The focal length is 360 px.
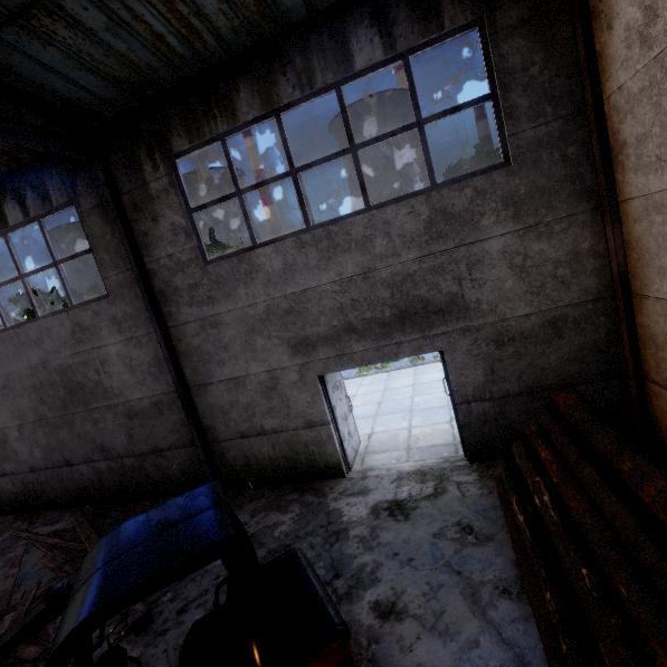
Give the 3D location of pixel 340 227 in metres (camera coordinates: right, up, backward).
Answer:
(0.12, 1.83, -6.19)

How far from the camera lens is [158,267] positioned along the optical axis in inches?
285

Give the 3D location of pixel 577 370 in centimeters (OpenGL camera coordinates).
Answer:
(394, -60, -576)

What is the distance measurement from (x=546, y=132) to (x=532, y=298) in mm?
2421

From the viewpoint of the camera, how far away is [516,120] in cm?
524

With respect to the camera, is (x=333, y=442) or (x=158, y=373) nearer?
(x=333, y=442)

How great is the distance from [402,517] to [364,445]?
2933mm

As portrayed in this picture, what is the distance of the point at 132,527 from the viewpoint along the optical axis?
3.01 metres

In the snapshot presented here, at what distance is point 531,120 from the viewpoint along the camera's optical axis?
520 cm

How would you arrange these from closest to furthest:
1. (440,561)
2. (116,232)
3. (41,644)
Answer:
(440,561) → (41,644) → (116,232)

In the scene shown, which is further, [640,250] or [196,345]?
[196,345]

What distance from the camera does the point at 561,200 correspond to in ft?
17.5

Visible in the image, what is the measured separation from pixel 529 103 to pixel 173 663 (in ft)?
28.8

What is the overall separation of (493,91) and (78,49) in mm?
6074

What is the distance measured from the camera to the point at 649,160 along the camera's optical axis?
4.23 metres

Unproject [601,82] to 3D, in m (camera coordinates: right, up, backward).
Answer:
(3.61, 3.39, -4.82)

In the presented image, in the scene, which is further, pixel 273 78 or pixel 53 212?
pixel 53 212

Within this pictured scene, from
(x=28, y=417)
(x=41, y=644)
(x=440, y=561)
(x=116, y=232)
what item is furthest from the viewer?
(x=28, y=417)

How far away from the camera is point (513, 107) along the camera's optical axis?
205 inches

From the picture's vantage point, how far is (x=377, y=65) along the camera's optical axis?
5584 mm

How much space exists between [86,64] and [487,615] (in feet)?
30.0

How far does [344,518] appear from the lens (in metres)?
6.01

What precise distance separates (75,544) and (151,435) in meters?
2.51
